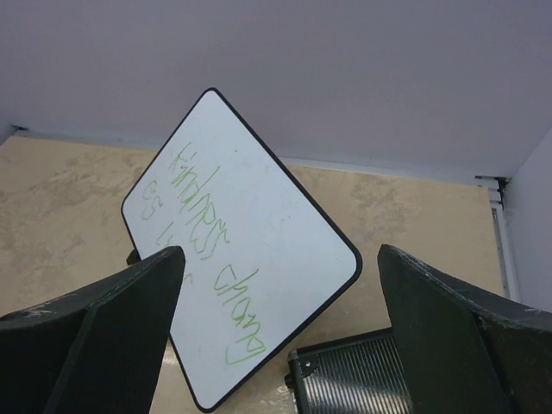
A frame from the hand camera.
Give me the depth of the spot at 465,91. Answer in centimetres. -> 53.5 centimetres.
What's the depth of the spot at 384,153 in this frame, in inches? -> 26.6 inches.
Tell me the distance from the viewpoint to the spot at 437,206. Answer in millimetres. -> 631 millimetres.
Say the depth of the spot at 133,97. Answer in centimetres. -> 69.9 centimetres.
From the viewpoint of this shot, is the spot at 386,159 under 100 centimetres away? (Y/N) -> Y.
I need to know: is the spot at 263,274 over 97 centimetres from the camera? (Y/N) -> N.
